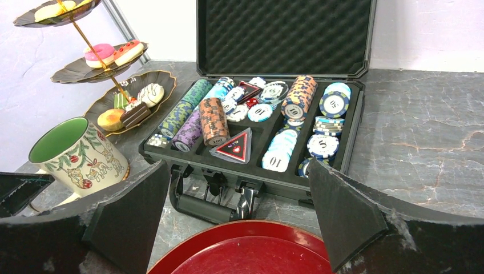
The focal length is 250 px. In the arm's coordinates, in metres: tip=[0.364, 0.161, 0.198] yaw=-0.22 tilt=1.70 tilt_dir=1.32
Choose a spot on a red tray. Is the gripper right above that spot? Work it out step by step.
Red tray: at (242, 246)
Spot straight below the gripper: (284, 270)
Gap right in the image ~ -0.047 m
Gap up in the image ~ 0.031 m
Image right, in the arm's axes = (cos(yaw), sin(yaw)) = (cos(-0.22), sin(-0.22)) = (0.976, -0.218)
Image up, in the arm's axes = (-sin(yaw), cos(yaw)) = (0.218, 0.976)
Move = gap right * image right + gap up * image up = -0.047 * (0.976, -0.218) + 0.031 * (0.218, 0.976) = (-0.039, 0.041) m
New position = tip + move = (0.364, 0.161) + (-0.039, 0.041) = (0.325, 0.202) m
Distance to move = sqrt((-0.039)**2 + 0.041**2) = 0.057 m
Lined up (within 0.02 m)? 0.057 >= 0.02, so no
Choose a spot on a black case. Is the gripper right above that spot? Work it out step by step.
Black case: at (278, 40)
Spot straight below the gripper: (284, 270)
Gap right in the image ~ 0.049 m (as if seen from straight overhead; perspective puts the point's pixel left of the landing spot)
Gap up in the image ~ 0.354 m
Image right, in the arm's axes = (cos(yaw), sin(yaw)) = (cos(-0.22), sin(-0.22)) = (0.976, -0.218)
Image up, in the arm's axes = (-sin(yaw), cos(yaw)) = (0.218, 0.976)
Move = gap right * image right + gap up * image up = 0.049 * (0.976, -0.218) + 0.354 * (0.218, 0.976) = (0.125, 0.335) m
New position = tip + move = (0.364, 0.161) + (0.125, 0.335) = (0.489, 0.496) m
Distance to move = sqrt(0.125**2 + 0.335**2) = 0.358 m
Lined up (within 0.02 m)? 0.358 >= 0.02, so no
